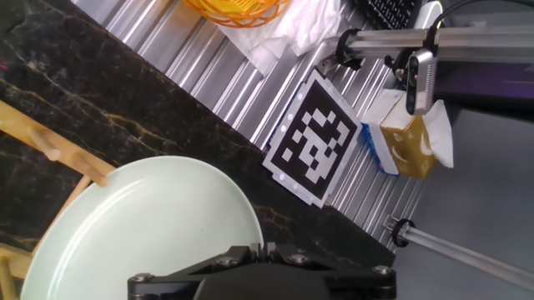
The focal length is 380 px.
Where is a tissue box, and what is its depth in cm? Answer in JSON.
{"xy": [403, 126], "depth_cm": 64.0}
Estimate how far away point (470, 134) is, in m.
1.070
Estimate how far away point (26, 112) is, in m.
0.354
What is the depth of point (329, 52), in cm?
60.9
